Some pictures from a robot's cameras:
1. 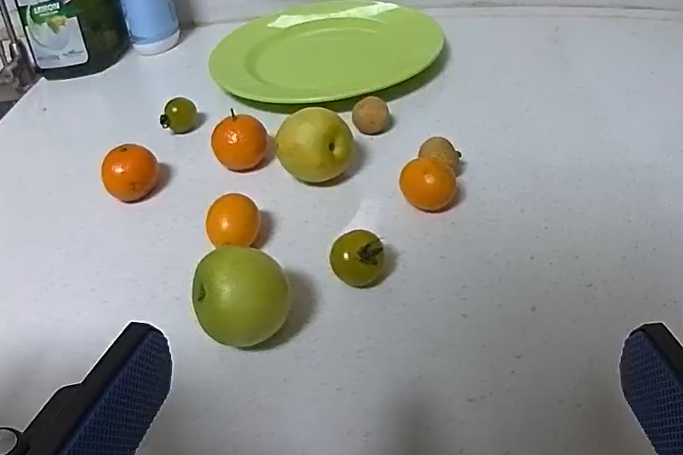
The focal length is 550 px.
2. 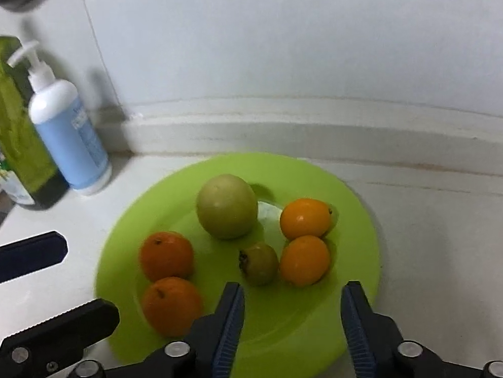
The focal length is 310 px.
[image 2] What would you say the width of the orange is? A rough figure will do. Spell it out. Thirty-five millimetres.
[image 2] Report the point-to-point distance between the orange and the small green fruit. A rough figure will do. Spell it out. Thirty-one millimetres.
